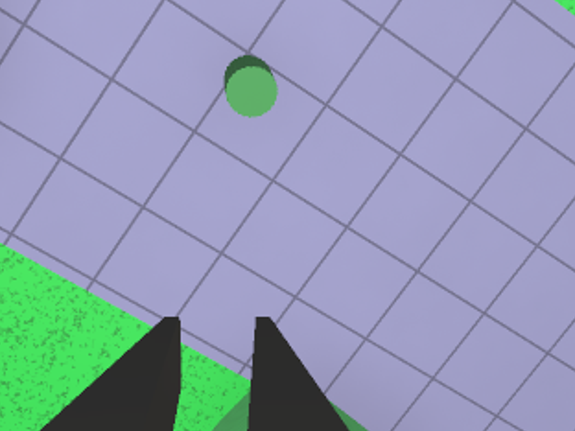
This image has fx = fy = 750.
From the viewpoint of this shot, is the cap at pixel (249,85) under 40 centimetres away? yes
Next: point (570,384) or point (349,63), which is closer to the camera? Point (349,63), it seems.
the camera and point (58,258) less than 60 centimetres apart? yes
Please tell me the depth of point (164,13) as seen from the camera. It's about 31.4 centimetres away.
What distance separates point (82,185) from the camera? I'd estimate 33.8 centimetres.
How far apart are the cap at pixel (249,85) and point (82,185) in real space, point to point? roughly 9.4 centimetres
